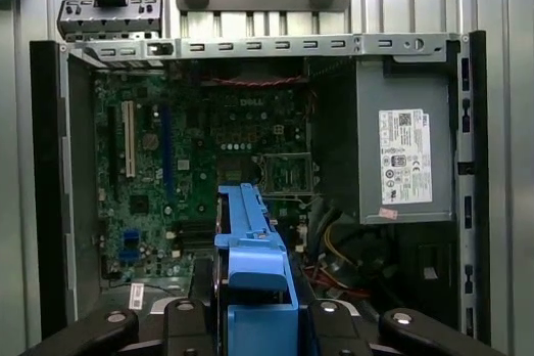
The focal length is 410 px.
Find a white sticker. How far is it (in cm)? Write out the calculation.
Position in the image: (405, 151)
Edge pixels: (403, 109), (407, 202)
Size in pixels = √((407 - 403)² + (202 - 109)²) = 93 px
Physical size ≈ 7.7 cm
Distance from the camera = focal length · physical size / size in pixels = 410 · 7.7 / 93 = 33.9 cm
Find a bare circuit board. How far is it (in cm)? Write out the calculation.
Position in the image: (176, 139)
Edge pixels: (98, 177), (313, 168)
Size in pixels = √((313 - 98)² + (177 - 168)²) = 215 px
Physical size ≈ 24.5 cm
Distance from the camera = focal length · physical size / size in pixels = 410 · 24.5 / 215 = 46.7 cm
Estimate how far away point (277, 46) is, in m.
0.313
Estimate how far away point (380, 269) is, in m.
0.477
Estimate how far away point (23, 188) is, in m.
0.481
